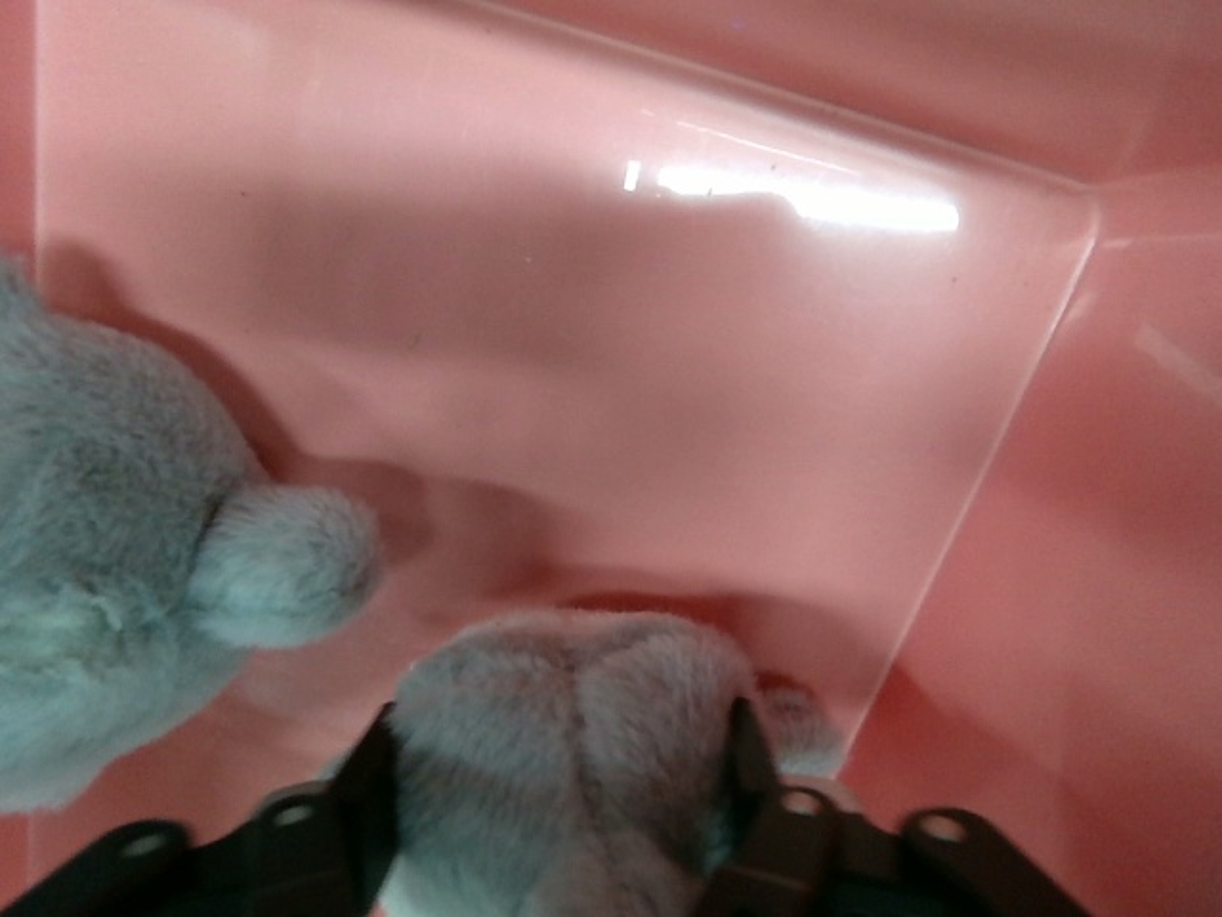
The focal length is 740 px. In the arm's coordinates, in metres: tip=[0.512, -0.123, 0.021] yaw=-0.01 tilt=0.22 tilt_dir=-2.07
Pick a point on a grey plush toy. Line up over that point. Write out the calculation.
Grey plush toy: at (562, 736)
Where the gripper would land: (580, 673)
Gap right in the picture ≈ 0.006 m, after correcting for the viewing angle (in raw pixels, the point is left of the landing spot)
Gap up in the picture ≈ 0.023 m, after correcting for the viewing angle (in raw pixels, the point is below the landing spot)
Picture right, in the arm's axes = (cos(yaw), sin(yaw)) = (cos(-0.01), sin(-0.01)) = (1.000, -0.010)
Picture up, in the arm's axes = (-sin(yaw), cos(yaw)) = (0.010, 1.000)
Move = gap right × picture right + gap up × picture up = 0.006 × (1.000, -0.010) + 0.023 × (0.010, 1.000) = (0.006, 0.023) m
Target = tip + move = (0.512, -0.123) + (0.006, 0.023) = (0.518, -0.100) m
Distance to move = √(0.006² + 0.023²) = 0.024 m
Lined up before the move (within 0.02 m)? 0.024 ≥ 0.02, so no
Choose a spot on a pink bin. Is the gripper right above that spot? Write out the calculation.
Pink bin: at (791, 323)
Where the gripper would land: (580, 673)
Gap right in the picture ≈ 0.047 m
Gap up in the picture ≈ 0.086 m
Picture right, in the arm's axes = (cos(yaw), sin(yaw)) = (cos(-0.01), sin(-0.01)) = (1.000, -0.010)
Picture up, in the arm's axes = (-sin(yaw), cos(yaw)) = (0.010, 1.000)
Move = gap right × picture right + gap up × picture up = 0.047 × (1.000, -0.010) + 0.086 × (0.010, 1.000) = (0.048, 0.086) m
Target = tip + move = (0.512, -0.123) + (0.048, 0.086) = (0.560, -0.037) m
Distance to move = √(0.048² + 0.086²) = 0.098 m
Lined up (within 0.02 m)? 0.098 ≥ 0.02, so no
